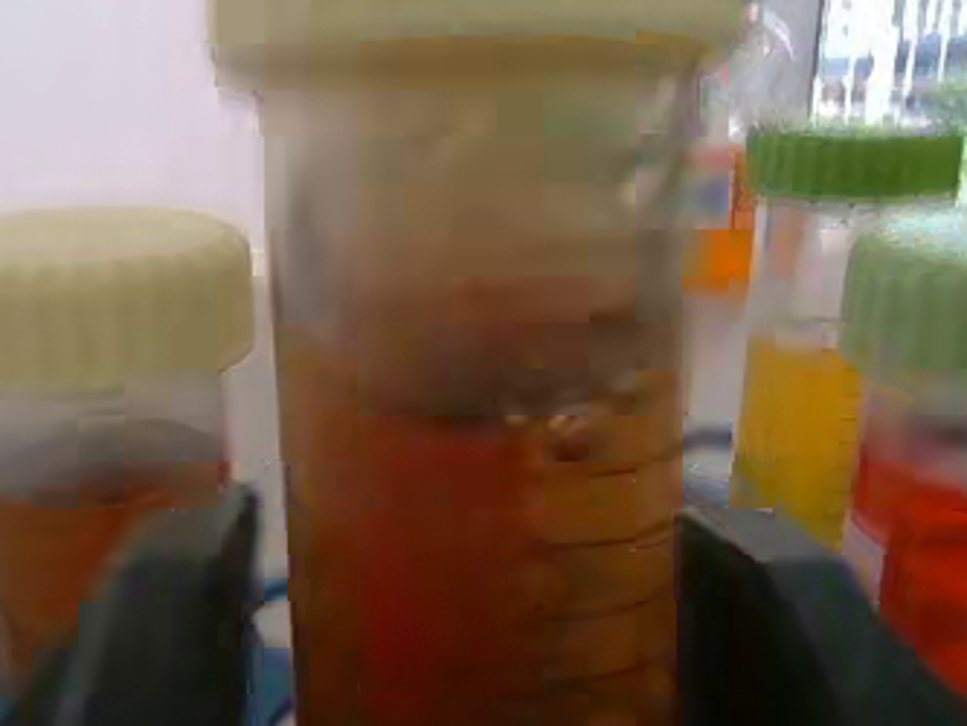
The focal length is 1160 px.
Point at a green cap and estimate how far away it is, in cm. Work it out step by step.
Pixel: (811, 164)
Edge pixels: (747, 162), (959, 162)
Size in pixels = 959 - 747 = 212 px
Actual size: about 3.3 cm
Depth = focal length * actual size / size in pixels = 1160 * 3.3 / 212 = 18.1 cm
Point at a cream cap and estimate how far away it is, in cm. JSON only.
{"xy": [30, 300], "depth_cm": 10.5}
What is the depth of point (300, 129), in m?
0.075
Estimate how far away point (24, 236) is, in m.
0.120
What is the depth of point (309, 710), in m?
0.090
